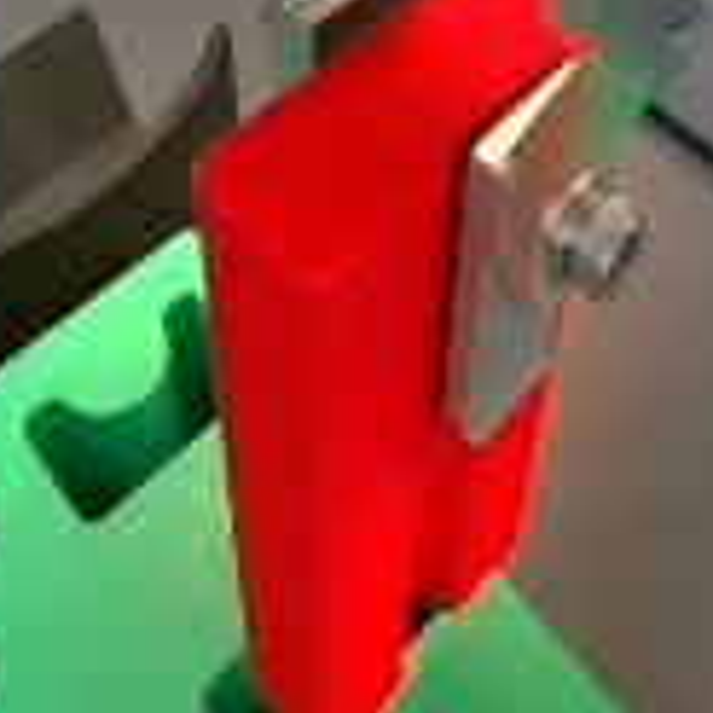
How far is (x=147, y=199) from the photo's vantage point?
315mm

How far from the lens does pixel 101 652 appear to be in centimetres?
22.3

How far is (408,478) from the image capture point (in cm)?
14.4

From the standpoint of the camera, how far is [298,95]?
0.412 feet

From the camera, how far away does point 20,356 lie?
0.272 m

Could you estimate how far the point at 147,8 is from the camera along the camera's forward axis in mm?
453

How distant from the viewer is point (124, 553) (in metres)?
0.237

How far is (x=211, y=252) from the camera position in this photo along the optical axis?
122mm

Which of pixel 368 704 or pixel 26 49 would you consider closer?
pixel 368 704

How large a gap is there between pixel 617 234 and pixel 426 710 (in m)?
0.127

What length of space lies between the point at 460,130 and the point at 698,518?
0.216 metres

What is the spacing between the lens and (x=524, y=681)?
218 mm

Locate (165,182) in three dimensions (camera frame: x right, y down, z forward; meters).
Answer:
(-0.065, -0.044, 0.316)

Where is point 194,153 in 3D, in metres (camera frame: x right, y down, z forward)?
(-0.056, -0.052, 0.321)

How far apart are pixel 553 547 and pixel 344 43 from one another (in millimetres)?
194

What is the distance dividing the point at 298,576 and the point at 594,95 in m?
0.069

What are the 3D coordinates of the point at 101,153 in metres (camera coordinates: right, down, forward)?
(-0.105, -0.062, 0.384)

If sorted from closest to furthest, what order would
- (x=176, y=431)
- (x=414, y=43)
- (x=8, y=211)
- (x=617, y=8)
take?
(x=617, y=8) < (x=414, y=43) < (x=176, y=431) < (x=8, y=211)

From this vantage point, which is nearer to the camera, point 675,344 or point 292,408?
point 292,408

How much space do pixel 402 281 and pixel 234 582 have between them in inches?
5.14

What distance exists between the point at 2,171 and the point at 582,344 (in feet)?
0.756

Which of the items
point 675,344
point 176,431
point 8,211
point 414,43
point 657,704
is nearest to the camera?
point 414,43

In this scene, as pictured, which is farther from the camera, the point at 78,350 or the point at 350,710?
the point at 78,350
